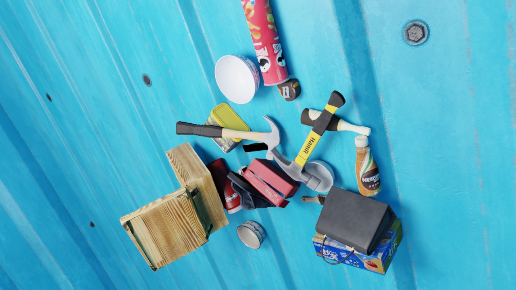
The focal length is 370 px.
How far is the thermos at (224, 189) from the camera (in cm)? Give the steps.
Edge pixels: (214, 160), (236, 212)
Physical span across the view ≈ 21.1 cm
Span in the image = √((236 − 214)² + (212 − 160)²) = 56 px
Depth = focal length × physical span ÷ span in the image = 370 × 21.1 ÷ 56 = 139.4 cm
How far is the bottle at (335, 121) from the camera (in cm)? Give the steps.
Edge pixels: (301, 115), (370, 132)
Physical span across the view ≈ 18.7 cm
Span in the image = √((370 − 301)² + (132 − 115)²) = 71 px
Depth = focal length × physical span ÷ span in the image = 370 × 18.7 ÷ 71 = 97.5 cm
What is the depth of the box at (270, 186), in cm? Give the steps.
Edge pixels: (249, 164), (292, 197)
Physical span across the view ≈ 16.8 cm
Span in the image = √((292 − 249)² + (197 − 164)²) = 54 px
Depth = focal length × physical span ÷ span in the image = 370 × 16.8 ÷ 54 = 115.1 cm
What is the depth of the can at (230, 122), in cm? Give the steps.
Edge pixels: (210, 111), (239, 142)
Physical span across the view ≈ 14.1 cm
Span in the image = √((239 − 210)² + (142 − 111)²) = 42 px
Depth = focal length × physical span ÷ span in the image = 370 × 14.1 ÷ 42 = 124.2 cm
